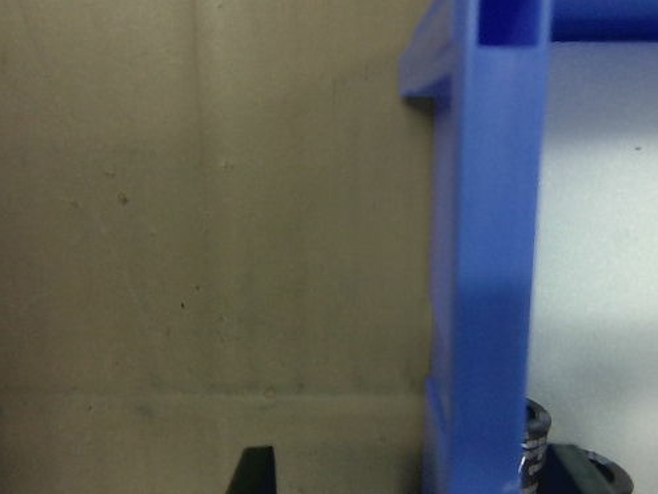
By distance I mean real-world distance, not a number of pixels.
Next, the distance between pixel <472, 87> and pixel <389, 123>. My estimate is 13 centimeters.
What's the camera's distance to pixel <199, 413>? I'd say 24 centimeters.
Pixel <577, 258> and pixel <51, 284>: which of them is farther from the lens? The farther one is pixel <51, 284>.
Measure how far pixel <169, 149> and pixel <199, 413> are from each other. The distance is about 10 centimeters.
Work out how far pixel <356, 15> is from the camera's viewpoint. Pixel <356, 15> sits about 21 centimeters away.
Determine whether pixel <169, 149> is located at a distance greater than 10 centimeters from the camera. True or false? True.
depth of pixel <389, 123> The depth is 22 centimeters.
i need the depth for pixel <472, 87> Approximately 9 centimeters.
